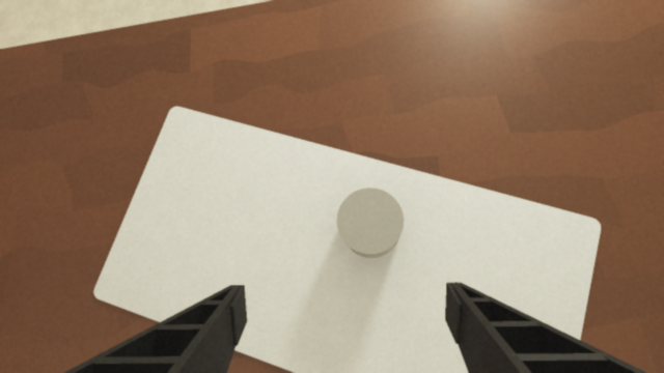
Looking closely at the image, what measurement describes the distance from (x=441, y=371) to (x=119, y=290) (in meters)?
0.337

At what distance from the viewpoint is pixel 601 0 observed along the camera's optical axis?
0.460m

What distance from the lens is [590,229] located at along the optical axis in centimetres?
40.2

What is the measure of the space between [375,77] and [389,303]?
0.246 meters

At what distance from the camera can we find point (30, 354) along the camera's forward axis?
17.16 inches

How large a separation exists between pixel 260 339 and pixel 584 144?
383mm

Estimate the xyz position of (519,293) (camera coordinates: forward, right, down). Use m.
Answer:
(0.396, 0.179, 0.102)

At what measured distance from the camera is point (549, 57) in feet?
1.479

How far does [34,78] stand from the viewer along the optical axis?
20.41 inches

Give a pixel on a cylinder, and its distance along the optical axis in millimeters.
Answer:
[370,222], 373 millimeters

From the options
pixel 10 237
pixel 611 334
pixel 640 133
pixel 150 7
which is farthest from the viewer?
pixel 150 7

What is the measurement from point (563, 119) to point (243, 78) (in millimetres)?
355

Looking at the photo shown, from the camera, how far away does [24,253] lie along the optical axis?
0.464 meters

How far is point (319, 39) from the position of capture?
487 mm

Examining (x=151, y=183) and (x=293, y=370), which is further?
(x=151, y=183)

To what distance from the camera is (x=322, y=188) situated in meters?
0.442

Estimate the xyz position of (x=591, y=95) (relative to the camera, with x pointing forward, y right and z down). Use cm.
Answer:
(43.6, 27.3, -9.5)

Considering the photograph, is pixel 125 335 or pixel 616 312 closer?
pixel 616 312
